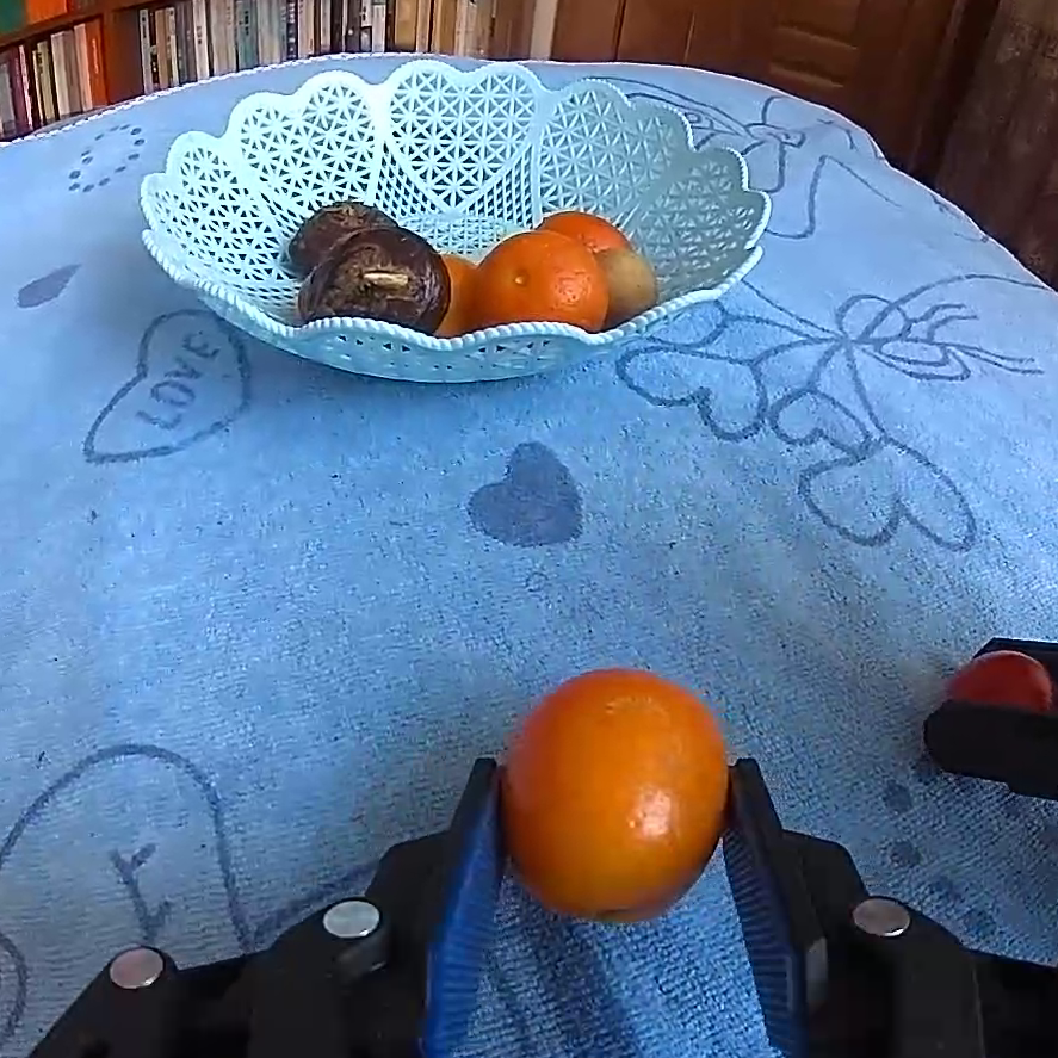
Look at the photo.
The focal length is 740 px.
Operator: One person says the orange at pixel (614,783) is left of the bookshelf at pixel (322,7) in the camera view; another says right. Which word did the mistaken person use: right or left?
Robot: Left.
Operator: If I stand where the camera is, which way do I move my hand to go from the bookshelf at pixel (322,7) to the orange at pixel (614,783), left or right?
Robot: Right.
